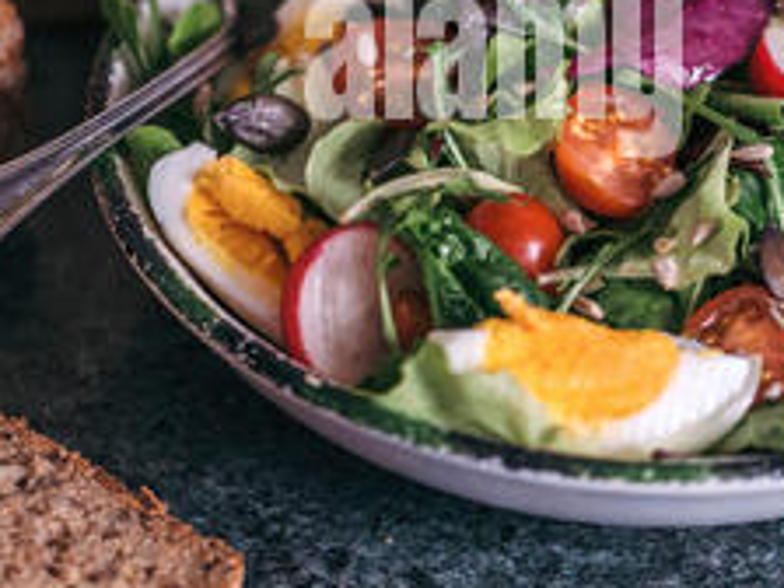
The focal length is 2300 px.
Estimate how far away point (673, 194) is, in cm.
39.9
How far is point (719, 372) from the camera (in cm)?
36.6
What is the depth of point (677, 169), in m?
0.407
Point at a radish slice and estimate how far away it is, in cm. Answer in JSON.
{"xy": [337, 306], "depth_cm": 37.9}
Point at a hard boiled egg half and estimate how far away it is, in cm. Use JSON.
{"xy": [607, 379], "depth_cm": 36.2}
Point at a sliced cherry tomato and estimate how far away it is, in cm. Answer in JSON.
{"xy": [614, 152], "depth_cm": 40.3}
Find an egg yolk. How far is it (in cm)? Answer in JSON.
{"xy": [579, 362], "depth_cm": 36.2}
